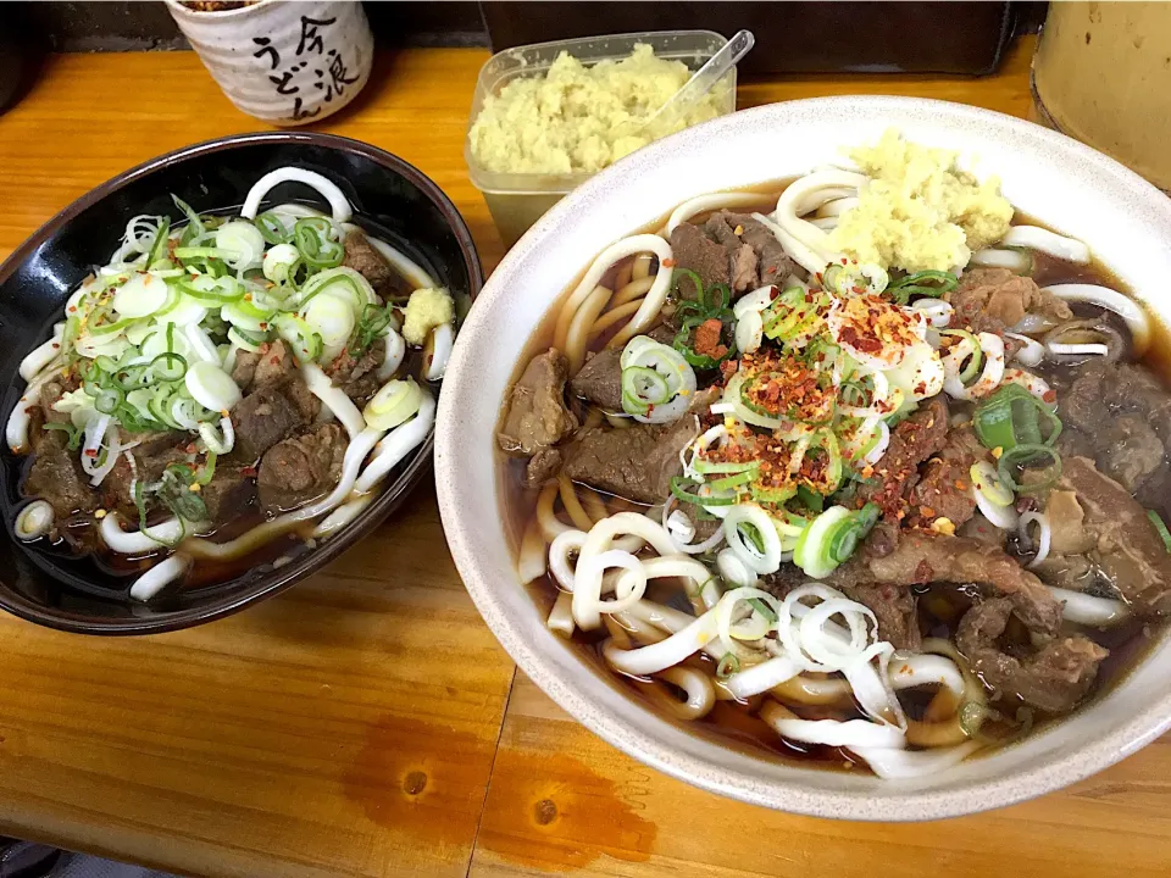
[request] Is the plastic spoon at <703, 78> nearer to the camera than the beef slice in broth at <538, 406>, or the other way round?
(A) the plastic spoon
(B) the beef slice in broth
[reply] B
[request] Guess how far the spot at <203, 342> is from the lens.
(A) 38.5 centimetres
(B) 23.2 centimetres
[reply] A
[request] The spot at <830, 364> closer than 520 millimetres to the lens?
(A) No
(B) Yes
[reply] B
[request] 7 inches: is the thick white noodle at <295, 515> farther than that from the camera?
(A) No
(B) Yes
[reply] B
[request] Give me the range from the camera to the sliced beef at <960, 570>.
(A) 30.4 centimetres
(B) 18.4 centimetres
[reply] A
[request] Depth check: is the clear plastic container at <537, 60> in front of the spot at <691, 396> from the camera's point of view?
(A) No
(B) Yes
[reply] A
